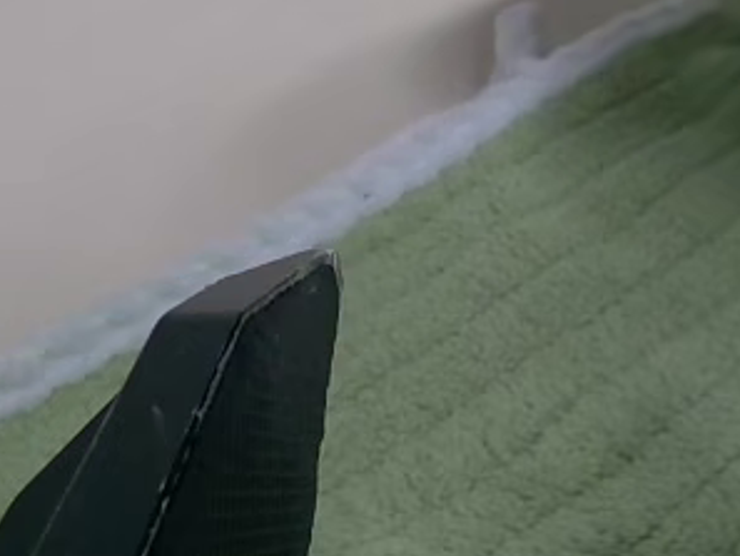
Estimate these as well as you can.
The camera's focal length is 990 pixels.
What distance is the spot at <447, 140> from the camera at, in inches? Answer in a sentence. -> The spot at <447, 140> sits 7.7 inches from the camera.
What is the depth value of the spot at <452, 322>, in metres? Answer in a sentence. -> The z-distance from the camera to the spot at <452, 322> is 0.167 metres.
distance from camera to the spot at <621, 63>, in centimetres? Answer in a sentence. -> The camera sees the spot at <621, 63> at a depth of 20.6 centimetres.
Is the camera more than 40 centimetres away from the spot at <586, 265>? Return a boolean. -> false
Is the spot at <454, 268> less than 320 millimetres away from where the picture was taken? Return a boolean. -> true
